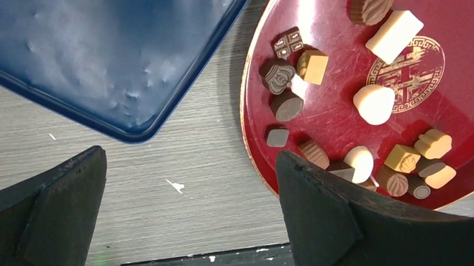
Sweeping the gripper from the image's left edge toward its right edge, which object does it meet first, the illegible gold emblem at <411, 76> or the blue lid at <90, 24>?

The blue lid.

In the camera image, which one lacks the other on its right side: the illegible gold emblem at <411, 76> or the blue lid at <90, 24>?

The illegible gold emblem.

